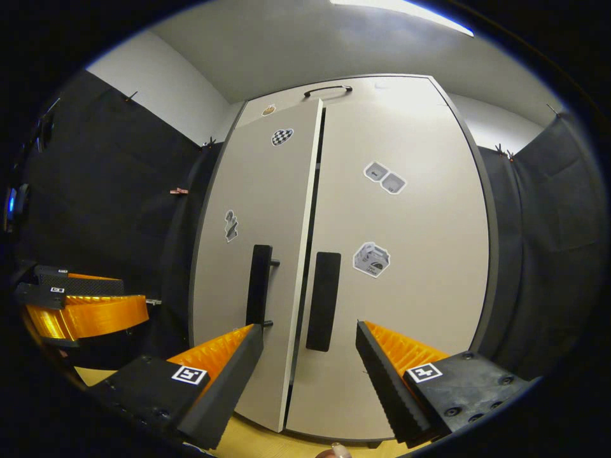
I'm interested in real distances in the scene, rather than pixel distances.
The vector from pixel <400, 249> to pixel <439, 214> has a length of 7.7 centimetres.
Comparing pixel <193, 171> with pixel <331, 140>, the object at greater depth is pixel <193, 171>.
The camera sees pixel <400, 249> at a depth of 23.6 centimetres.
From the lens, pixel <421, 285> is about 21.4 centimetres away.
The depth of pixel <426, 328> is 19.5 centimetres.
